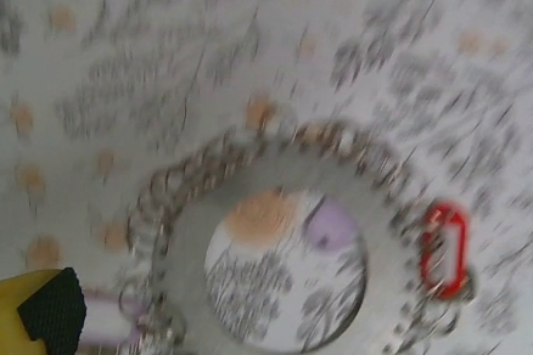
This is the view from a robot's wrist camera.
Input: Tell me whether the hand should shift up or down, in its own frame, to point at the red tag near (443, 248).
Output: It's down.
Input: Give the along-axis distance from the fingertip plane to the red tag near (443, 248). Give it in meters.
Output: 0.132 m along the approach axis.
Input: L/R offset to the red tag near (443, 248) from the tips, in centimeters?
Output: Roughly 7.4 cm to the right.
